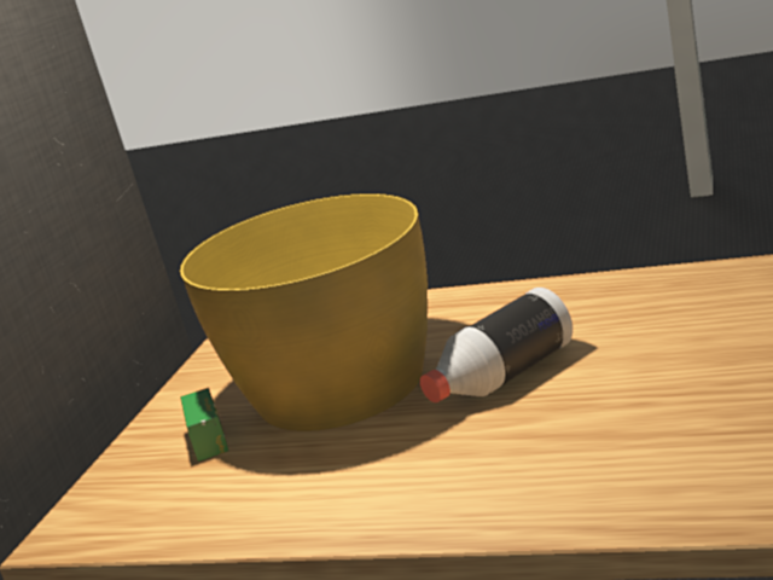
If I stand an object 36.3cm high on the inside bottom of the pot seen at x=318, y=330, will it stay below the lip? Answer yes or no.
No.
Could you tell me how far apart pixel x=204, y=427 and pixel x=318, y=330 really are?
16.7cm.
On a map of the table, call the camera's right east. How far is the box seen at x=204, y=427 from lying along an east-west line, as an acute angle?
75°.
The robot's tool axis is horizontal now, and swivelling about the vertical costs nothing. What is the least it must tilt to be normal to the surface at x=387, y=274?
3°.
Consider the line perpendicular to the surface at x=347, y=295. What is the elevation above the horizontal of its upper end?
4°.
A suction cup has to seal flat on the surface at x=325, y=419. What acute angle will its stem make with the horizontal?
20°.
